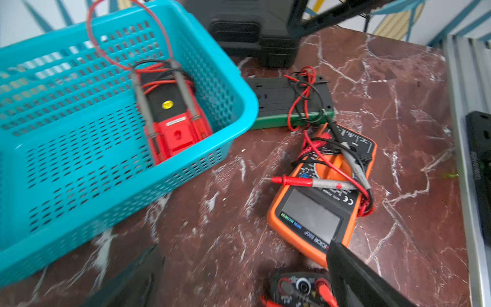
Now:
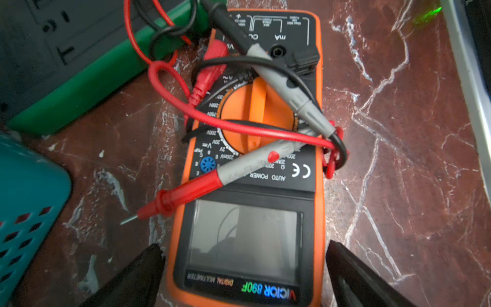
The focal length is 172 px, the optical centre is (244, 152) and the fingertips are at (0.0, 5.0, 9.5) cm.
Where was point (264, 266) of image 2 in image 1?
[317, 230]
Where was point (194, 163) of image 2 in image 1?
[299, 172]
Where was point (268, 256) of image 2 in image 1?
[320, 227]
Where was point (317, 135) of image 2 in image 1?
[361, 187]
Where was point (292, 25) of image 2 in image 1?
[362, 142]
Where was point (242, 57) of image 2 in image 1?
[337, 143]
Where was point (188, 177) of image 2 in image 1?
[294, 177]
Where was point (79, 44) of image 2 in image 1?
[266, 107]
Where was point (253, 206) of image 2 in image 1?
[319, 204]
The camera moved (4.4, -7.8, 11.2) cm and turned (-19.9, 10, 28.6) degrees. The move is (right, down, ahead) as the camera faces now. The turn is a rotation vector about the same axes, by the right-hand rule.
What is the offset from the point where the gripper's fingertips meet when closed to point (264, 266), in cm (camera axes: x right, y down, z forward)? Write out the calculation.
In image 1: (317, 230)
Lens distortion: small
With the camera's turn undone = (317, 230) rotated by (19.9, -10, -28.6) degrees = (293, 134)
Parallax in y = 134 - 266 = -132 px
Pixels from centre = 134 - 152 = -18 px
Depth = (focal length * move down - pixels from centre * move ahead) / parallax = (172 * (-7.8) - (-18) * 11.2) / (-132) = (-1341.6 - (-201.6)) / (-132) = -1140 / (-132) = 8.6 cm
Right of the camera ≈ 1.0 cm
Down from the camera ≈ 5.4 cm
From the fingertips = (right, down, depth) - fingertips = (1.0, 5.4, 8.6) - (0.0, 5.0, 9.5) = (1.0, 0.4, -0.9) cm
Would the fingertips close on that exact spot? yes
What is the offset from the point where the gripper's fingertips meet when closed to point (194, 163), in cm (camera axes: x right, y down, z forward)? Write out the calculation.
In image 1: (299, 172)
Lens distortion: small
With the camera's turn undone = (299, 172) rotated by (19.9, -10, -28.6) degrees = (258, 92)
Parallax in y = 92 - 163 = -71 px
Pixels from centre = 92 - 152 = -60 px
Depth = (focal length * move down - pixels from centre * move ahead) / parallax = (172 * (-7.8) - (-60) * 11.2) / (-71) = (-1341.6 - (-672)) / (-71) = -669.6 / (-71) = 9.4 cm
Right of the camera = (x - centre x) * depth / focal length = (194 - 244) * 9.4 / 172 = -2.7 cm
Down from the camera = (y - centre y) * depth / focal length = (163 - 152) * 9.4 / 172 = 0.6 cm
From the fingertips = (right, down, depth) - fingertips = (-2.7, 0.6, 9.4) - (0.0, 5.0, 9.5) = (-2.7, -4.4, -0.1) cm
Would the fingertips close on that exact spot? no
